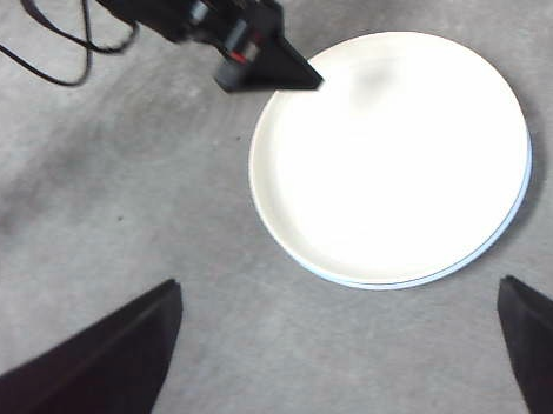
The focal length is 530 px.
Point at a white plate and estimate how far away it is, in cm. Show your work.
Position in the image: (390, 174)
Edge pixels: (291, 254), (492, 67)
Span in pixels = √((492 − 291)² + (254 − 67)²) = 275 px
Real span ≈ 20.2 cm
Depth = focal length × real span ÷ span in pixels = 530 × 20.2 ÷ 275 = 38.9 cm
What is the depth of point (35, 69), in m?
0.59
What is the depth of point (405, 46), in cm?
43.8
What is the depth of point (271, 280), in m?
0.40
